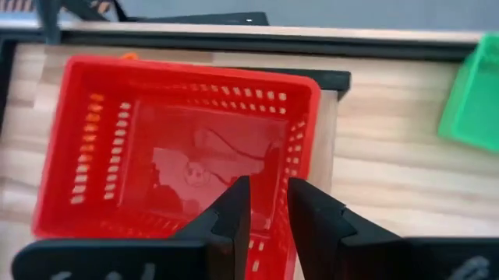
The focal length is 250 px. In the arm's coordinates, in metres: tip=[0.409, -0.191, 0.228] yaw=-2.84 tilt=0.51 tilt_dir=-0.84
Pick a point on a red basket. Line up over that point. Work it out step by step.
Red basket: pixel (179, 148)
Spot straight below the gripper: (295, 172)
Error right in the picture ≈ -0.083 m
Error up in the picture ≈ 0.023 m
Picture right, in the arm's axes = (cos(yaw), sin(yaw)) = (cos(-2.84), sin(-2.84)) = (-0.955, -0.297)
Picture up, in the arm's axes = (-sin(yaw), cos(yaw)) = (0.297, -0.955)
Move = error right × picture right + error up × picture up = -0.083 × (-0.955, -0.297) + 0.023 × (0.297, -0.955) = (0.086, 0.003) m
Goal = tip + move = (0.409, -0.191) + (0.086, 0.003) = (0.495, -0.188) m
Distance to move = √(0.086² + 0.003²) = 0.086 m
Lined up to begin with (within 0.02 m)? 0.086 ≥ 0.02, so no
